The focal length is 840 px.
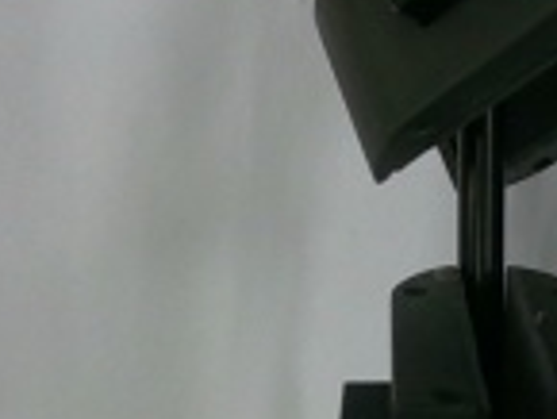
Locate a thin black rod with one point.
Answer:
(478, 217)

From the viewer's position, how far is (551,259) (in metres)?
0.159

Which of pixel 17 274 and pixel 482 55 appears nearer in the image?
pixel 482 55

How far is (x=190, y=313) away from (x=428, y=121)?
8.9 centimetres

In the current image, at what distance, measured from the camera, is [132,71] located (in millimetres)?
170

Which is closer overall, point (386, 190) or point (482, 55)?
point (482, 55)

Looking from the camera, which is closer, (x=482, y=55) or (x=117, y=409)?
(x=482, y=55)

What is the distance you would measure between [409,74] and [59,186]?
0.345 feet

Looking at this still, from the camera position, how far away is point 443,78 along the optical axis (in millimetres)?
77

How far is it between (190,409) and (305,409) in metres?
0.022

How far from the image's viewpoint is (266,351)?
164mm

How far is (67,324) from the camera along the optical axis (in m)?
0.169

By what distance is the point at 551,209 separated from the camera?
15.9 cm

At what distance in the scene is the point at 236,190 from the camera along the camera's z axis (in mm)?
166

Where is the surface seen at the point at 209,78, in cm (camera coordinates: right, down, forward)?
(-1.2, -2.5, 16.8)

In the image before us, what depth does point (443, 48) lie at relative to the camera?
7.6 cm

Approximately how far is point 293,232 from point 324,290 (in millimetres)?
13

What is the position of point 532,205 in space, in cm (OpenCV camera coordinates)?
(5.0, -0.1, 16.0)
